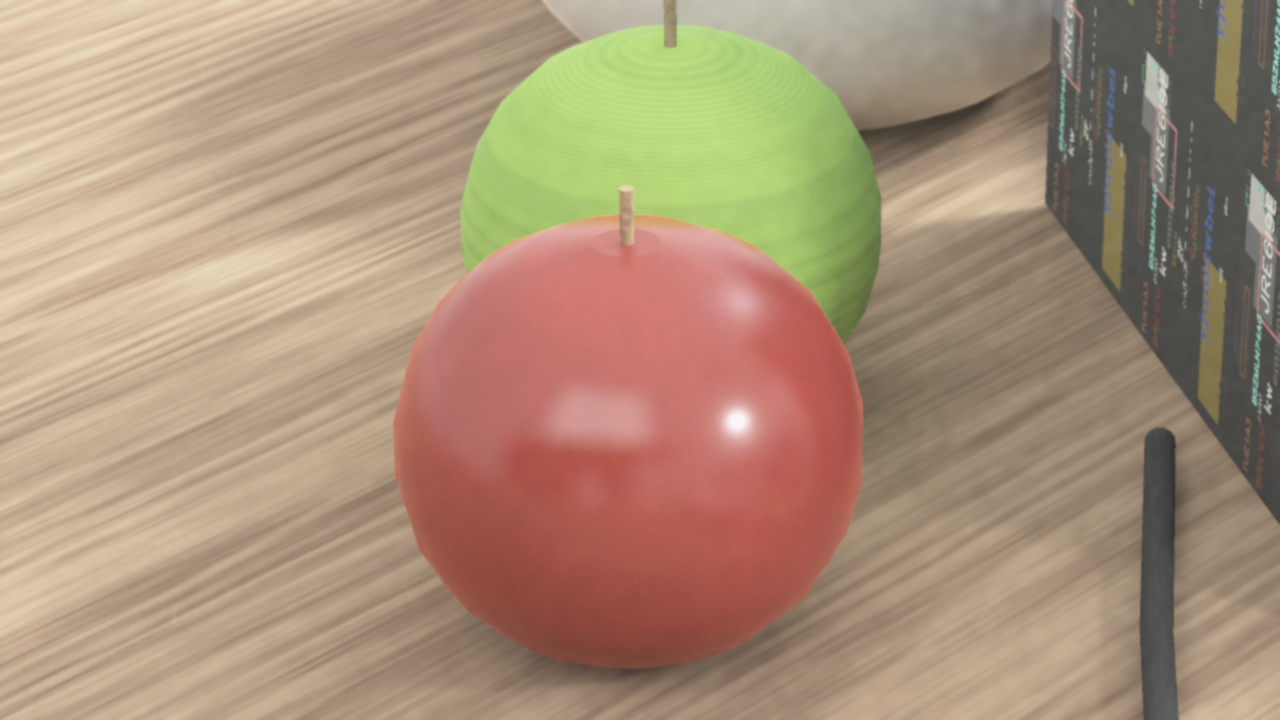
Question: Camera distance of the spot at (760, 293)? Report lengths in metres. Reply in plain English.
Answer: In this image, the depth of the spot at (760, 293) is roughly 0.699 m.

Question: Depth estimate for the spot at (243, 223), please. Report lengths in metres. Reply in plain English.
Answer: The camera depth at the spot at (243, 223) is 0.902 m.

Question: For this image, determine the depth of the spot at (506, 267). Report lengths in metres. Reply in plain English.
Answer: The spot at (506, 267) appears at a camera distance of 0.705 m.

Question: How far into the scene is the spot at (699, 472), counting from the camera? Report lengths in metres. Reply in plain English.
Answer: From the viewpoint of this photo, the spot at (699, 472) is 0.681 m away.

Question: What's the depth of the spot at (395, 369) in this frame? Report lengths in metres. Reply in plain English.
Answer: The z-distance from the camera to the spot at (395, 369) is 0.835 m.

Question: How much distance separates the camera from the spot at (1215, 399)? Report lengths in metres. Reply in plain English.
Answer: By my estimate, the spot at (1215, 399) is 0.800 m from the camera.

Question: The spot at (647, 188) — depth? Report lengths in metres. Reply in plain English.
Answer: The camera sees the spot at (647, 188) at a depth of 0.763 m.

